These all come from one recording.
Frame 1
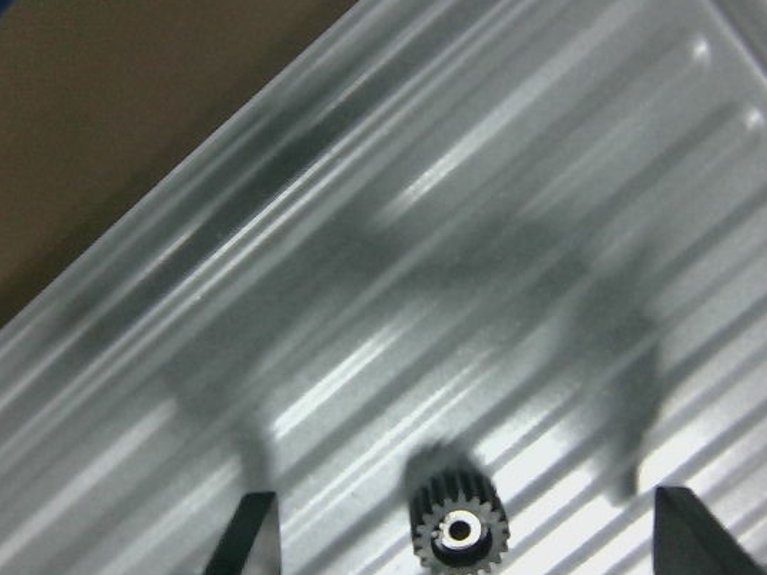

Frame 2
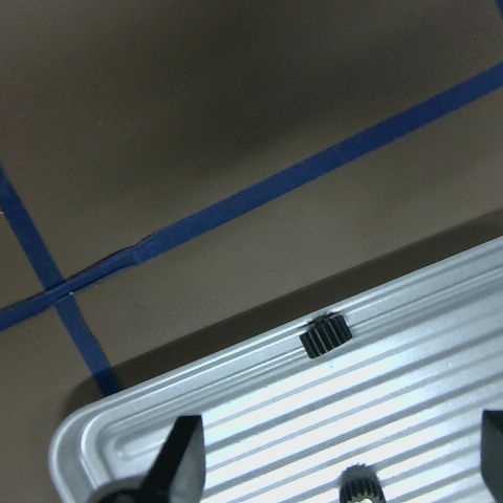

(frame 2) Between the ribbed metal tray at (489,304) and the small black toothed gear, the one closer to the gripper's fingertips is the small black toothed gear.
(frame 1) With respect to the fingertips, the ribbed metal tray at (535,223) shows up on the right side of the frame.
